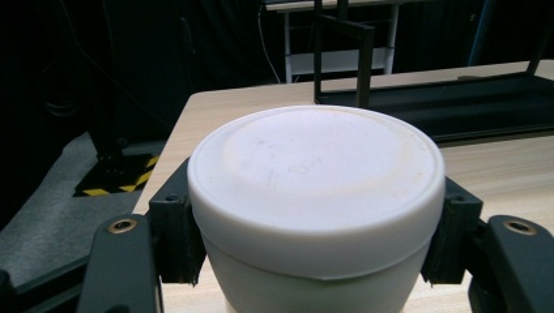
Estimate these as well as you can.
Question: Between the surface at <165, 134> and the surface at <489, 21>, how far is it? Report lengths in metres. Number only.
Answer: 2.31

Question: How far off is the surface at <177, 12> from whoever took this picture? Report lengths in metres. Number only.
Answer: 1.42

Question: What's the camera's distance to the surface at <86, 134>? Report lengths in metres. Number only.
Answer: 1.87

